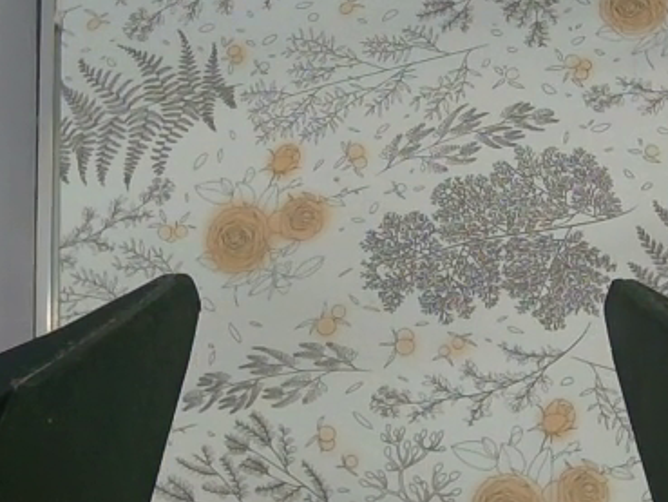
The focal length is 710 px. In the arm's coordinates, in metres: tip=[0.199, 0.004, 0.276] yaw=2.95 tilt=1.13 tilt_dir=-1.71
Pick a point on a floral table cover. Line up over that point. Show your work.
Floral table cover: at (413, 80)
Going straight down, the gripper lands at: (455, 354)
Gap right in the picture ≈ -0.024 m
Gap up in the picture ≈ 0.165 m
Picture right, in the arm's axes = (cos(yaw), sin(yaw)) = (cos(2.95), sin(2.95)) = (-0.982, 0.190)
Picture up, in the arm's axes = (-sin(yaw), cos(yaw)) = (-0.190, -0.982)
Move = gap right · picture right + gap up · picture up = -0.024 · (-0.982, 0.190) + 0.165 · (-0.190, -0.982) = (-0.008, -0.167) m
Goal = tip + move = (0.199, 0.004) + (-0.008, -0.167) = (0.191, -0.163) m
Distance to move = √((-0.008)² + (-0.167)²) = 0.167 m
Lined up before moving (within 0.02 m)? 0.167 ≥ 0.02, so no
